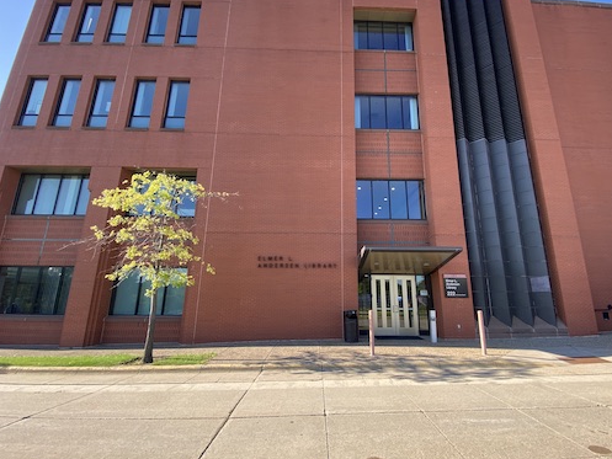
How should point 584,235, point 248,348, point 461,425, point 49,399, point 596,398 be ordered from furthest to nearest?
point 584,235 > point 248,348 > point 49,399 > point 596,398 > point 461,425

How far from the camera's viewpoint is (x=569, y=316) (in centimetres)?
1384

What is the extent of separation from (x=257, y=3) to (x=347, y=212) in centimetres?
1352

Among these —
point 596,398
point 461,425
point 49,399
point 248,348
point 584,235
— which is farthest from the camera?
point 584,235

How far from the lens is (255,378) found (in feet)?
27.7

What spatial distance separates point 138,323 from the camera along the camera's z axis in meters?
15.1

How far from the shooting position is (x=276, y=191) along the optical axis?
1570 centimetres

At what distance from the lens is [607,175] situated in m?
16.1

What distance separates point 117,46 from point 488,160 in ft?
69.3

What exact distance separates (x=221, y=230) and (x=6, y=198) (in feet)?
35.1

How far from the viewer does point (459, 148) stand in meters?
16.5

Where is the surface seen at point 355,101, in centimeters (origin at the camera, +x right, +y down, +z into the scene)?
(278, -709, 1732)

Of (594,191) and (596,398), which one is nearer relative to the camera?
(596,398)

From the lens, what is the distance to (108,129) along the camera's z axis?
54.9 ft

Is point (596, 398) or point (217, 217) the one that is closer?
point (596, 398)

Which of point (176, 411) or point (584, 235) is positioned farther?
point (584, 235)

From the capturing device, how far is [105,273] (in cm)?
1539

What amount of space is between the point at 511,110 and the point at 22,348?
25.9m

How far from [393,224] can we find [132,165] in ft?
43.0

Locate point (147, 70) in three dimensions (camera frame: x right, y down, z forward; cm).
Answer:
(-843, -854, 1762)

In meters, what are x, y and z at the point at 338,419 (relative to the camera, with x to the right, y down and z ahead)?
(0.56, 3.16, 5.40)

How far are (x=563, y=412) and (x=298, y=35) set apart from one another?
19465 mm

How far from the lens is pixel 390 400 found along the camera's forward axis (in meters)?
6.25
